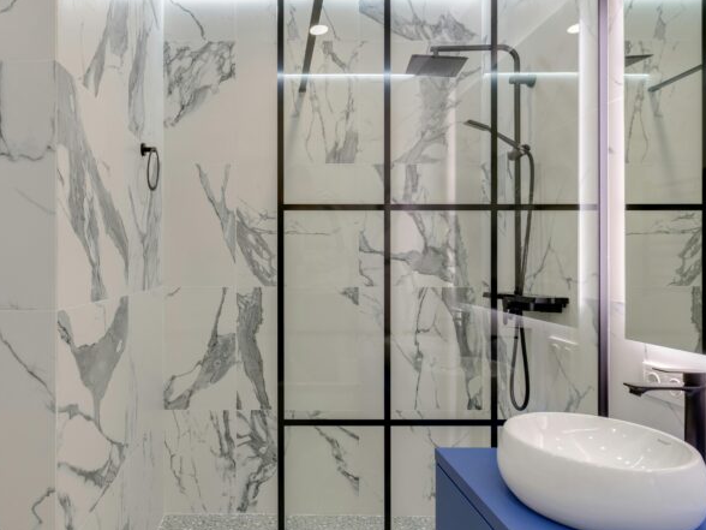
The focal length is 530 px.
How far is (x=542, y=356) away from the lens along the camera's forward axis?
1.83 metres

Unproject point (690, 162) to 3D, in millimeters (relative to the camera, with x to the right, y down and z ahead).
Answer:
(765, -237, 1404)

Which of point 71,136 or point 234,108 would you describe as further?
point 234,108

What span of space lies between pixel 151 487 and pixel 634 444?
70.8 inches

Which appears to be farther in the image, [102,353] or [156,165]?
[156,165]

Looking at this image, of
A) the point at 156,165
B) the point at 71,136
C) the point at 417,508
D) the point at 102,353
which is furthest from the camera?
the point at 156,165

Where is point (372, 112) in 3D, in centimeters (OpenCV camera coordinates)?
(5, -48, 173)

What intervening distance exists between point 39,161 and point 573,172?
154 centimetres

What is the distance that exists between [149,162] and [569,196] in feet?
5.25

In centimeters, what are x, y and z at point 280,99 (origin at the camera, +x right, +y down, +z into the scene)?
(-25, -54, 171)

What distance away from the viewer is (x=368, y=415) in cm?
175

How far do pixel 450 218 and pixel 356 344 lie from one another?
506 millimetres

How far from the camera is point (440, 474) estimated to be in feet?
5.11

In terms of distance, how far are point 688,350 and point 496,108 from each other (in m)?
0.90

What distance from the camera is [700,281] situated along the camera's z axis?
1373mm

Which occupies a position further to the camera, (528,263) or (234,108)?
(234,108)

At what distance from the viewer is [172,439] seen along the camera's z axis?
2381 mm

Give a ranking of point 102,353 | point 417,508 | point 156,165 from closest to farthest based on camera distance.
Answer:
point 102,353
point 417,508
point 156,165

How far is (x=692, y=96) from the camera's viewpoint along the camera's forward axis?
139cm

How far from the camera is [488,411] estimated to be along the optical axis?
1.84 meters

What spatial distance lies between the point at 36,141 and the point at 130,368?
94 centimetres

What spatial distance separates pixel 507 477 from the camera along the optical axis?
1257 millimetres

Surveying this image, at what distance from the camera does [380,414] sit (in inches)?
69.1
